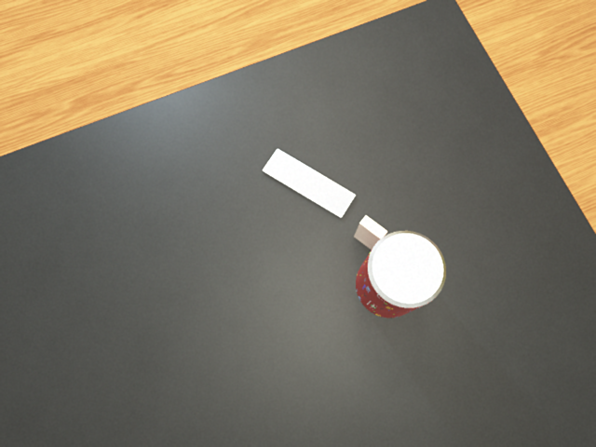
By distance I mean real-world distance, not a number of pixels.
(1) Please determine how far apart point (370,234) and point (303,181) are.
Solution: 114 millimeters
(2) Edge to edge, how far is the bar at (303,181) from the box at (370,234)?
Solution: 25 millimeters
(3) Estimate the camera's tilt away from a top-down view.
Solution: 16°
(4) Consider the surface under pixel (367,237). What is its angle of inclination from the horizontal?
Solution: 90°
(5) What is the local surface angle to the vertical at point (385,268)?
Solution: 90°
